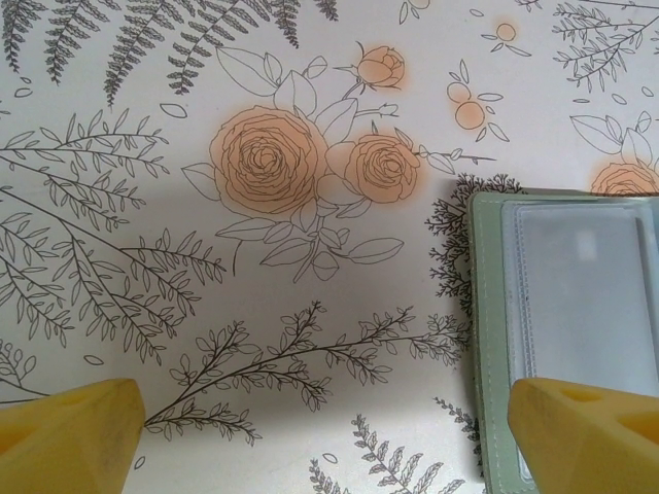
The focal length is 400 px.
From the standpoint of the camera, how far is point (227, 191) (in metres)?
0.136

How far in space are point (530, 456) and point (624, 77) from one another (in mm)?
168

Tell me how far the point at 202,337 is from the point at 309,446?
4.9 centimetres

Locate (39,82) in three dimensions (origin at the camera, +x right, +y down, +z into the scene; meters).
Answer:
(-0.096, -0.054, 0.130)

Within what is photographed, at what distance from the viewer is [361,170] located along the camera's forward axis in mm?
145

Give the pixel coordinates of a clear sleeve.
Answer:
(587,289)

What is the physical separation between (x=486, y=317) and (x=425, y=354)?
0.080 feet

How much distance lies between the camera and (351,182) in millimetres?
144

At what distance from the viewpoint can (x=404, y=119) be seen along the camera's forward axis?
0.495ft

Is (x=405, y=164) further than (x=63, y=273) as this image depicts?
Yes

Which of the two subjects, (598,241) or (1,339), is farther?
(598,241)

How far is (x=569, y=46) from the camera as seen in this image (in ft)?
0.556

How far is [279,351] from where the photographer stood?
0.132m

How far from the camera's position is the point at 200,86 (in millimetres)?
139

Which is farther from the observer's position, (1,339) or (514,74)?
(514,74)

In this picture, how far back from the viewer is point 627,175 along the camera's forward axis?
16.6 centimetres

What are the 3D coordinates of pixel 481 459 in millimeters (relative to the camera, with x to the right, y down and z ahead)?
(51, 74, 138)

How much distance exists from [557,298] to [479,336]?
1.37 inches
